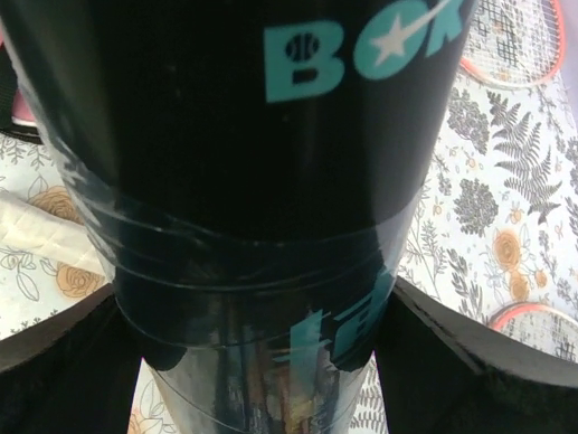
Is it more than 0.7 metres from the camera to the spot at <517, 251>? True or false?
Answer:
false
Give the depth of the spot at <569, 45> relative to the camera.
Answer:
61.0 centimetres
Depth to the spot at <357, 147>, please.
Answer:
6.3 centimetres
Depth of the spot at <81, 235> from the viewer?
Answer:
29.2 centimetres
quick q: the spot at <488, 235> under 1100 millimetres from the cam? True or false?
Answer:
true
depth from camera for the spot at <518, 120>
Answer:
54.9 centimetres
